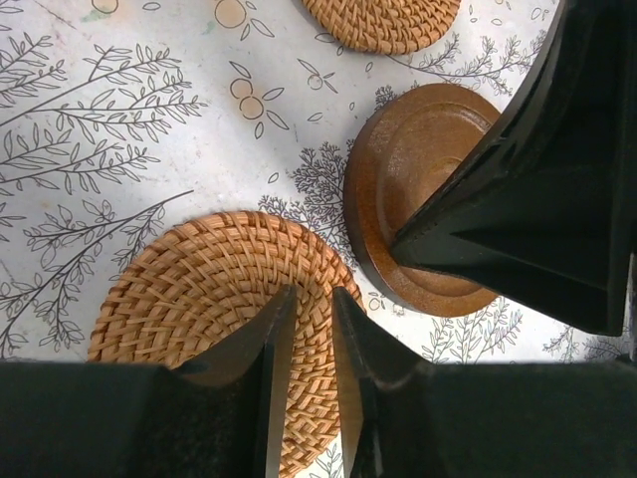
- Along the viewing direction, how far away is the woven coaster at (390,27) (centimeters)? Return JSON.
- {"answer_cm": 17.4}
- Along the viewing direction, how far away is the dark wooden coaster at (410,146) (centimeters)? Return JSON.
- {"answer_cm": 17.3}
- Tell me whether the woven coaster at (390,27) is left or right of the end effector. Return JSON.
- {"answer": "right"}
